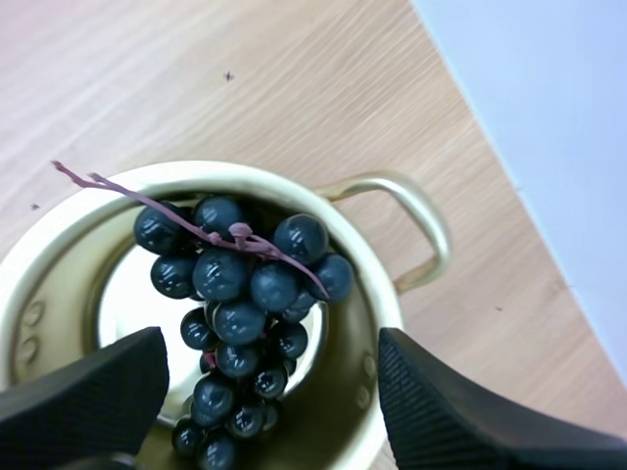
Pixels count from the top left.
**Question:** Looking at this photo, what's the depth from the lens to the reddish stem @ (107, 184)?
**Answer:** 13.1 centimetres

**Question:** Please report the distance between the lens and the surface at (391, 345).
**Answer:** 10.3 centimetres

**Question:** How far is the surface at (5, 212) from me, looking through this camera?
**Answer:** 19.4 centimetres

